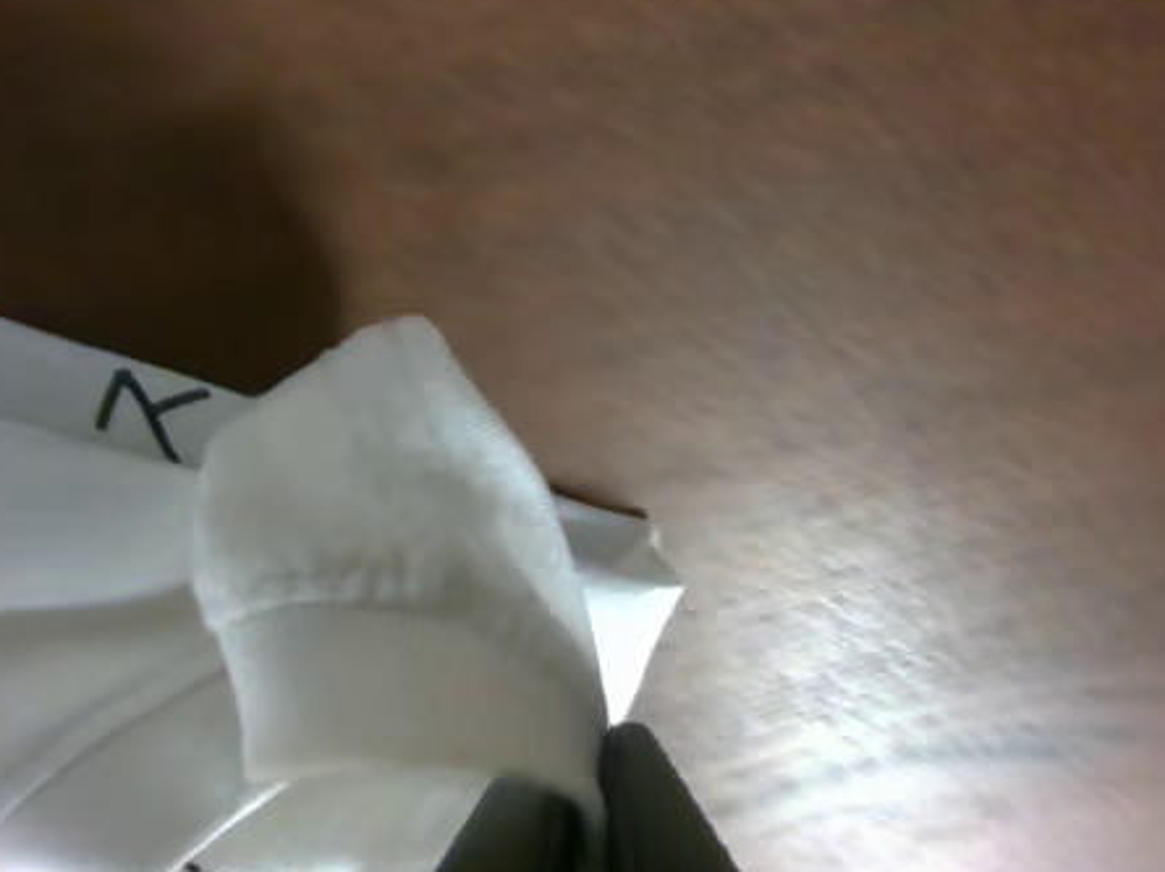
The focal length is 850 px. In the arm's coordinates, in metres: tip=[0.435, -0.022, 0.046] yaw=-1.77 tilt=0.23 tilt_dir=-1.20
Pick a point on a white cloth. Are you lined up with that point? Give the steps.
White cloth: at (19, 724)
Where the gripper would land: (523, 561)
Error right in the picture: about -0.082 m
Error up in the picture: about -0.022 m
Picture right, in the arm's axes = (cos(yaw), sin(yaw)) = (cos(-1.77), sin(-1.77)) = (-0.198, -0.980)
Picture up, in the arm's axes = (-sin(yaw), cos(yaw)) = (0.980, -0.198)
Move = error right * picture right + error up * picture up = -0.082 * (-0.198, -0.980) + (-0.022) * (0.980, -0.198) = (-0.005, 0.085) m
New position = tip + move = (0.435, -0.022) + (-0.005, 0.085) = (0.430, 0.063) m
Length of the move = sqrt((-0.005)^2 + 0.085^2) = 0.085 m
Lined up (within 0.02 m)? 0.085 >= 0.02, so no
